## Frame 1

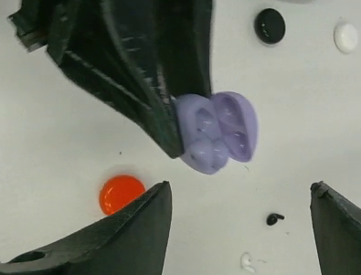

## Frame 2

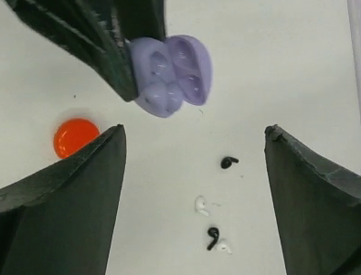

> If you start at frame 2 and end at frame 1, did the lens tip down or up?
up
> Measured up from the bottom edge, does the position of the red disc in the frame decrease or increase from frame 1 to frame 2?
increase
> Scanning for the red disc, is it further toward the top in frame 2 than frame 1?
yes
